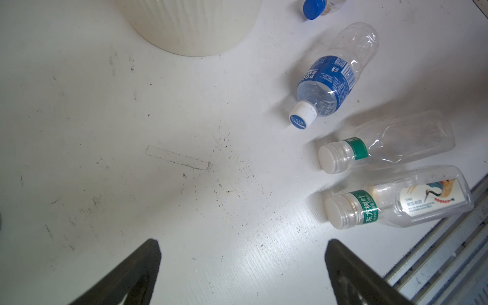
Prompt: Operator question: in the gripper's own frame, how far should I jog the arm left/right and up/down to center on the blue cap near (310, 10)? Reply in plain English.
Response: The alignment correction needed for the blue cap near (310, 10) in gripper coordinates is 11.1 centimetres to the right and 15.6 centimetres up.

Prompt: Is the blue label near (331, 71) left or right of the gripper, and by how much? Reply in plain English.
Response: Lining my fingers up with the blue label near (331, 71) takes a sideways move of 11.3 centimetres to the right.

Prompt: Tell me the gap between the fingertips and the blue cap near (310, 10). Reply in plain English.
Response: The gap from the gripper tips to the blue cap near (310, 10) is around 33.3 centimetres.

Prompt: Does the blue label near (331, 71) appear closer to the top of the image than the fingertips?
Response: Yes.

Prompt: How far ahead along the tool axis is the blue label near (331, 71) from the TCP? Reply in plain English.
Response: In the gripper's forward direction, the gap from the tips to the blue label near (331, 71) measures 17.0 centimetres.

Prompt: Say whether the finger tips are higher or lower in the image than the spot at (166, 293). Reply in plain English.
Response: In the image, the finger tips appear higher than the spot at (166, 293).

